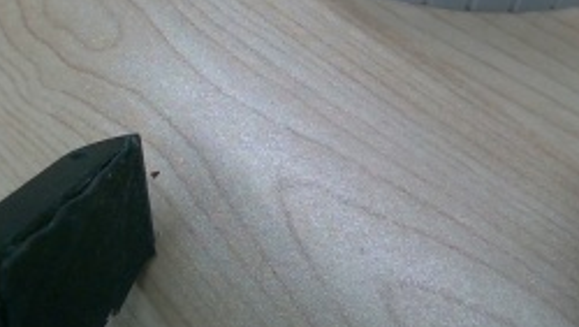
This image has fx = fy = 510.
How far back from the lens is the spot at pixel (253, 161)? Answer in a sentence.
Its depth is about 10.5 centimeters.
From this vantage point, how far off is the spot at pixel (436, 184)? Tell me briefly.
Looks like 9.8 centimeters.
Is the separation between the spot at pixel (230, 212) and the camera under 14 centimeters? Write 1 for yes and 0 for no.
1
